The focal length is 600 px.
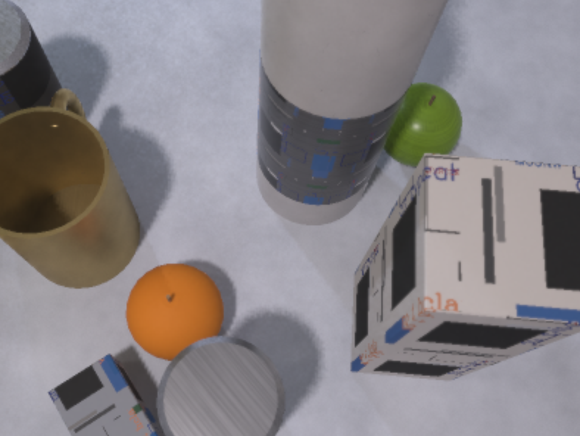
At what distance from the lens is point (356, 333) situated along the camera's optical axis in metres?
0.416

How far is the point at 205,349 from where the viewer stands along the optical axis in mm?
307

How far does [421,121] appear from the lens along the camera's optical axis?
1.459 ft

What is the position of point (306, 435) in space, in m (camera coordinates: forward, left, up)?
(0.410, -0.012, -0.151)

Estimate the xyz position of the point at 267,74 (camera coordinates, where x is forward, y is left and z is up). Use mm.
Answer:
(332, 13, 77)

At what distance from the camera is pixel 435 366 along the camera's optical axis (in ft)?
1.236

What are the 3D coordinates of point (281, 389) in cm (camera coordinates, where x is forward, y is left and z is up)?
(30.5, 0.4, -8.9)

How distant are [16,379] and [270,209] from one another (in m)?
0.224

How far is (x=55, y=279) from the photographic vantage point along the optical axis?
1.377ft

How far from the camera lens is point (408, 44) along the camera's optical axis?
0.280m

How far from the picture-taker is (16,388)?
40.8 cm

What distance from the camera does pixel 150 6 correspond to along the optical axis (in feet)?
1.762

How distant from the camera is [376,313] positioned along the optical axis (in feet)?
1.166
